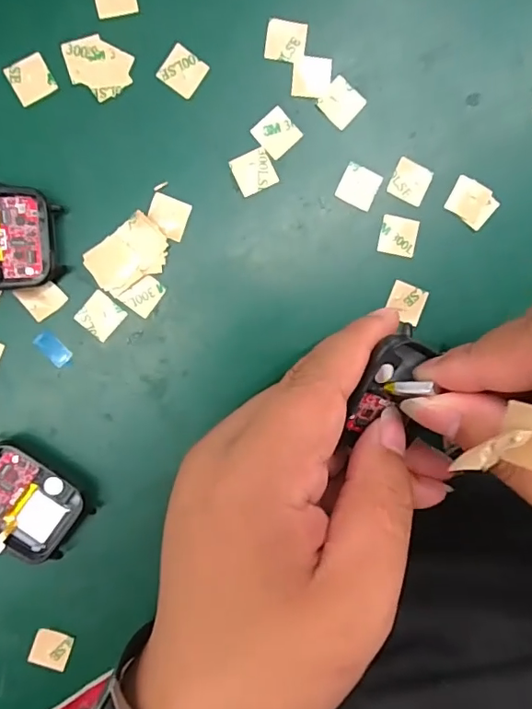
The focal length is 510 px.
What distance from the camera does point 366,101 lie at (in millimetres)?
206

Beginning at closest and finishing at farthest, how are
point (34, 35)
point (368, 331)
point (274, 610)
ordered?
point (274, 610) → point (368, 331) → point (34, 35)

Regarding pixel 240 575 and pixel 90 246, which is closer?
pixel 240 575

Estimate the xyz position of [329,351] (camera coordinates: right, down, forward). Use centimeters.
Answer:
(2.0, -0.1, 16.4)

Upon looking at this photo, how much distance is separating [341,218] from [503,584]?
0.536 feet

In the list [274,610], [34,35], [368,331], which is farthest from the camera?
[34,35]

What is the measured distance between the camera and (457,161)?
210 mm

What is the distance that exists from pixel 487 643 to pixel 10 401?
206 millimetres

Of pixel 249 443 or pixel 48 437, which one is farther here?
pixel 48 437

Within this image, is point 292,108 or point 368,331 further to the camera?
point 292,108

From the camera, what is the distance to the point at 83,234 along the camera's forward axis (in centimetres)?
20.3

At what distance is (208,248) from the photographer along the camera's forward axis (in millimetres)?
207

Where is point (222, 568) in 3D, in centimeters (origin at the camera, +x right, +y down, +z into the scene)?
(-1.2, 6.0, 14.5)

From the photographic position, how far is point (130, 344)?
0.682 feet

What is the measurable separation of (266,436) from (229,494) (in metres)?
0.019

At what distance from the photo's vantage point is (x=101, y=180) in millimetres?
202

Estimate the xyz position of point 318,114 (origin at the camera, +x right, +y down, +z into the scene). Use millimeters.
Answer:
(21, -96, 206)

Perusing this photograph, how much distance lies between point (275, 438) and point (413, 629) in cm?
10.9

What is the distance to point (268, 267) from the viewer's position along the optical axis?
8.28 inches

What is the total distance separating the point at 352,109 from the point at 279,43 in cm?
3.8

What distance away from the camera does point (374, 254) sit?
212 mm

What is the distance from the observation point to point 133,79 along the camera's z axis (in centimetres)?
20.0

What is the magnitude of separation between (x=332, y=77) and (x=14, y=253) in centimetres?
14.2
